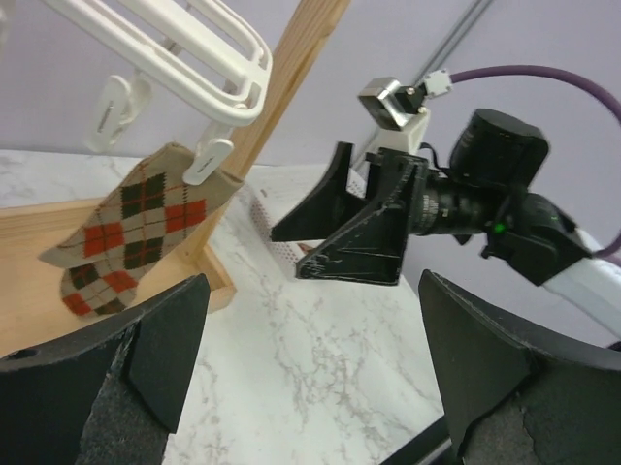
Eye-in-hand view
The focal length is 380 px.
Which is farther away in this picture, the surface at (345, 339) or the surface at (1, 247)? The surface at (345, 339)
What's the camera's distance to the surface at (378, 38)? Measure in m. ~0.827 metres
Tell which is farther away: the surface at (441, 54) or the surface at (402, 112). The surface at (441, 54)
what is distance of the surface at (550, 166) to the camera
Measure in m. ~0.796 metres
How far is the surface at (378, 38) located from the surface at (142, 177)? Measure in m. ~0.712 metres
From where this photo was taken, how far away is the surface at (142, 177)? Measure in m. ~0.295 metres
